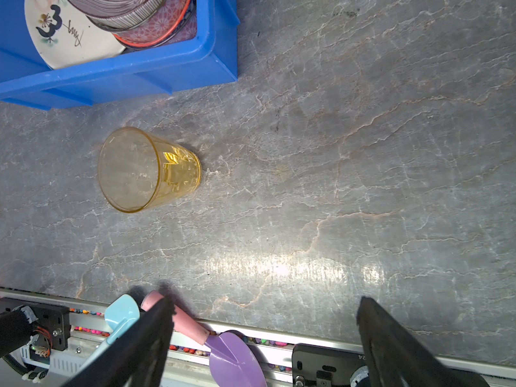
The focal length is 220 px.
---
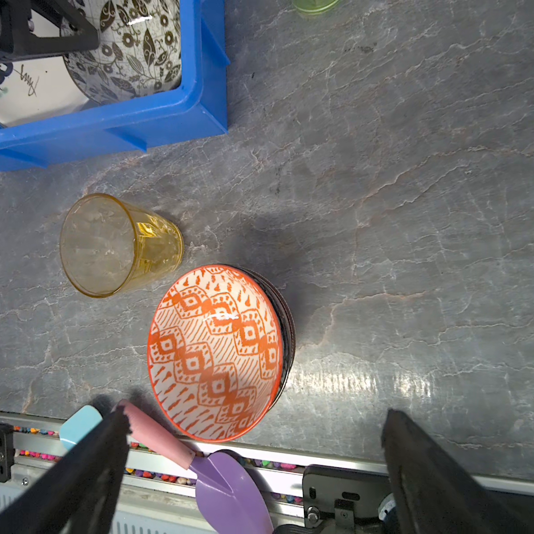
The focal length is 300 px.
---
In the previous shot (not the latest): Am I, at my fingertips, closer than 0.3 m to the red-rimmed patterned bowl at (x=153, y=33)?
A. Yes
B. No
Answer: A.
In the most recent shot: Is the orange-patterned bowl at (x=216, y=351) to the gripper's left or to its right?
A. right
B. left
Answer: B.
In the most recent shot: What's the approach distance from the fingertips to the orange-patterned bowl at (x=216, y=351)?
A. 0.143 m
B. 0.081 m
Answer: A.
